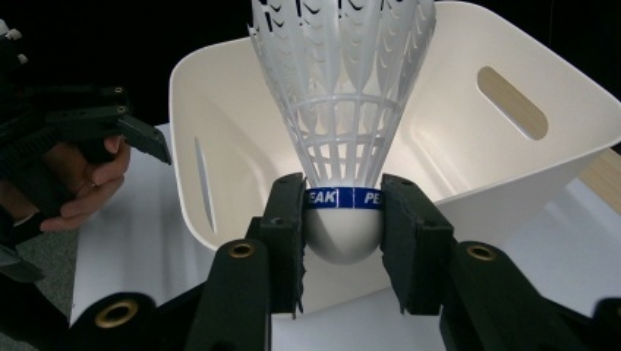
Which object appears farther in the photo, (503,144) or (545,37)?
(545,37)

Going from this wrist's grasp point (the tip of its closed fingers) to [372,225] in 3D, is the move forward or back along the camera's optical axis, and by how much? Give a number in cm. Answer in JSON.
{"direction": "back", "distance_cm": 2.1}

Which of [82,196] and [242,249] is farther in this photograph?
[82,196]

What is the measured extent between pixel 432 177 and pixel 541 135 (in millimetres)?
159

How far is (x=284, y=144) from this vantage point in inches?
13.44

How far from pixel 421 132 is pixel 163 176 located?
29.5cm

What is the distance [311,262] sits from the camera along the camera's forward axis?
0.164m

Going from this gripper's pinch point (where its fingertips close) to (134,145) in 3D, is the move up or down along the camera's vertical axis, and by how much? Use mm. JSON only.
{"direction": "up", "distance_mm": 30}

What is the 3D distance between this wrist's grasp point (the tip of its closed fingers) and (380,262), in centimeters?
10.6

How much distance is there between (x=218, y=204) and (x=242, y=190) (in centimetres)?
6.8

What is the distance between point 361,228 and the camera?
0.089 meters

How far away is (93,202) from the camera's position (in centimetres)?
25.6

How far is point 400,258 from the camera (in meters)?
0.080

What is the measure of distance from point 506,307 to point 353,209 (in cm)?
4.5

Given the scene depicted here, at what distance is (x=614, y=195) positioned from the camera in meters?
0.346

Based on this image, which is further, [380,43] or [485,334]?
[380,43]

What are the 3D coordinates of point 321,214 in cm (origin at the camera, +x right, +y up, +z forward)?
(0.3, -1.1, 8.9)

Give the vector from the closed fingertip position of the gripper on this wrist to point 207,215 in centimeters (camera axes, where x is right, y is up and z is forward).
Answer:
(-6.4, -1.3, 5.9)

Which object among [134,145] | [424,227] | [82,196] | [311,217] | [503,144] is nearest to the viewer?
[424,227]

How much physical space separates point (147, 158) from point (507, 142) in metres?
0.375

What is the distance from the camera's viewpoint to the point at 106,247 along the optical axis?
0.996 ft

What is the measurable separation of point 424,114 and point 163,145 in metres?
0.273

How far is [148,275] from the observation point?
0.285 m

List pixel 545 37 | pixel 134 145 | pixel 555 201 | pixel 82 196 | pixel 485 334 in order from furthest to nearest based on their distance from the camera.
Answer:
pixel 545 37
pixel 555 201
pixel 82 196
pixel 134 145
pixel 485 334

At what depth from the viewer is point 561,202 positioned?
1.020 ft

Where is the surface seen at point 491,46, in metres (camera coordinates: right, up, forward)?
(0.155, 0.111, 0.268)

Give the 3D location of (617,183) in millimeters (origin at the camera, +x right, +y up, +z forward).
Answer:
(345, -8, 354)
